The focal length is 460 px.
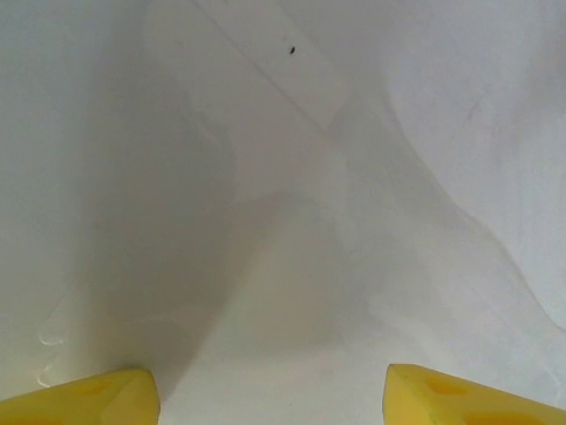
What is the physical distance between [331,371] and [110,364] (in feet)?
0.16

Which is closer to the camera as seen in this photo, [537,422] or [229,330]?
[537,422]

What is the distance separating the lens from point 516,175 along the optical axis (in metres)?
0.11

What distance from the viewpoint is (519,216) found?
113 millimetres

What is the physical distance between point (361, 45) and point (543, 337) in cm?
9.9

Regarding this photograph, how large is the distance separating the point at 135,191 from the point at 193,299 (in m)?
0.02

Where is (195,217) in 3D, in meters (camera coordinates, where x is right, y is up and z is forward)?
(-0.016, -0.001, 0.081)

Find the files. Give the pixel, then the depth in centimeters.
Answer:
(440, 87), 9.3 centimeters

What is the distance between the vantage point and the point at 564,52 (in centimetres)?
10.3

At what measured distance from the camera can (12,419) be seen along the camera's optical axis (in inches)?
2.63

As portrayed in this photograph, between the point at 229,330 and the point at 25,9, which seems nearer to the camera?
the point at 25,9

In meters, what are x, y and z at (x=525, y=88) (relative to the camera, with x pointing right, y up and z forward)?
(0.052, 0.027, 0.102)

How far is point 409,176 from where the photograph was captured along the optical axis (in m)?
0.10

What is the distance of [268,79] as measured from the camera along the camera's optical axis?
7.9 cm

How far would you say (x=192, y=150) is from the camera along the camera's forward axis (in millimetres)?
78

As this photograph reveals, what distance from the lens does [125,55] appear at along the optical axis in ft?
0.23

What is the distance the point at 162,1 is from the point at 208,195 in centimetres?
3.2

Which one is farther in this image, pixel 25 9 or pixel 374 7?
pixel 374 7
